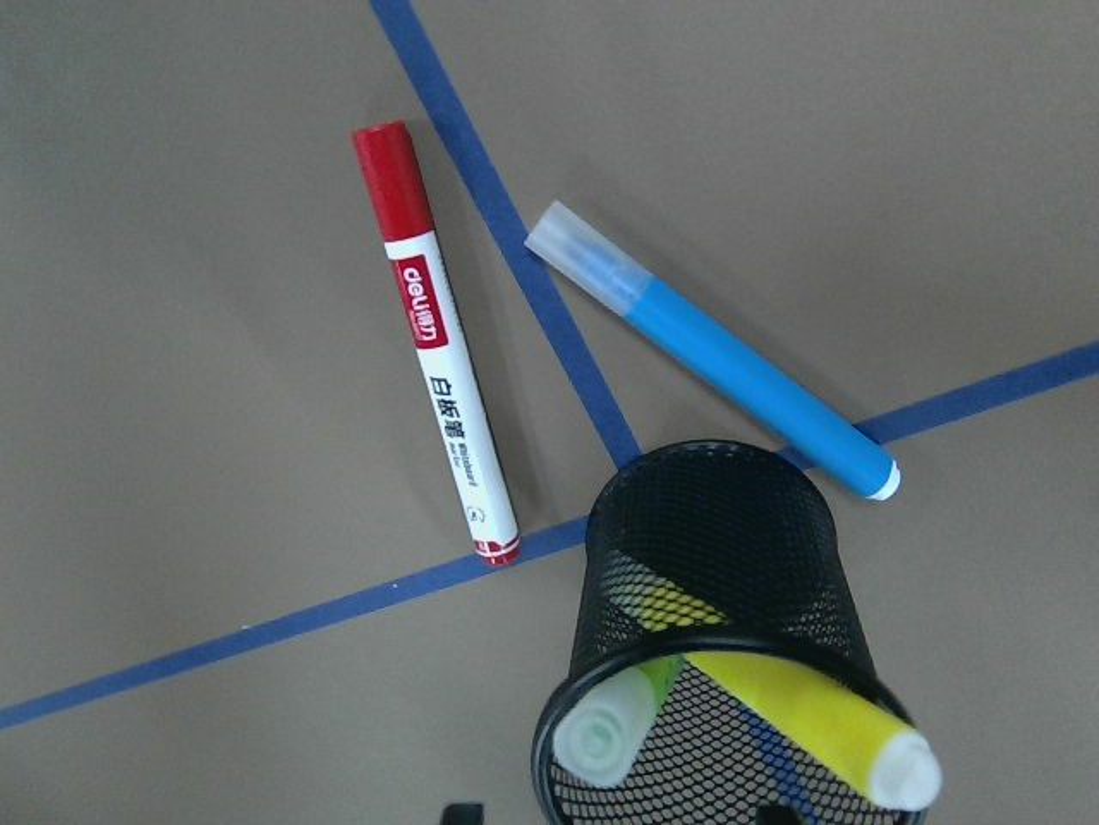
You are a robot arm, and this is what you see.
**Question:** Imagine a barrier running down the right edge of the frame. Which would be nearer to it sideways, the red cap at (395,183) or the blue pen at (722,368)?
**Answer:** the blue pen

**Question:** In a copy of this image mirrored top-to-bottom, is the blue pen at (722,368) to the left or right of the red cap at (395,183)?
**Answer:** right

